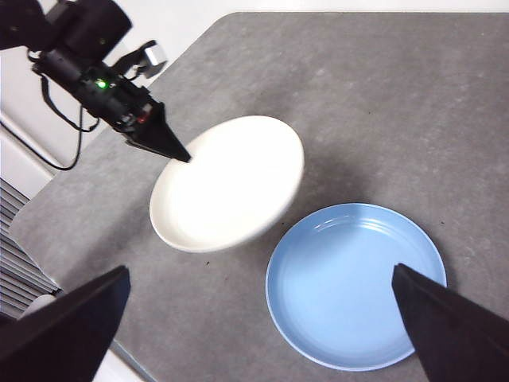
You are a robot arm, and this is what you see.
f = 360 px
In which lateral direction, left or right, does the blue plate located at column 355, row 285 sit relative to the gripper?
right
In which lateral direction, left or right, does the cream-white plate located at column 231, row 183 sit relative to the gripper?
left
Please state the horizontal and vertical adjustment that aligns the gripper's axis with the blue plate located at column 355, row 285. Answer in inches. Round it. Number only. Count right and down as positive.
(4, 7)
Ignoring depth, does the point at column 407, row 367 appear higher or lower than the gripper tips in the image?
lower
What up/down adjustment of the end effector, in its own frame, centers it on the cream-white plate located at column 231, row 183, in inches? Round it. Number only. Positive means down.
3
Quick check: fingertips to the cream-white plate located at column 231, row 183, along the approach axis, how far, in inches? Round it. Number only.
12
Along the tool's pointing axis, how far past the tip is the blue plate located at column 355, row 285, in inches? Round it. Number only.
10
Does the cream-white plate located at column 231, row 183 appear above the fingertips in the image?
yes
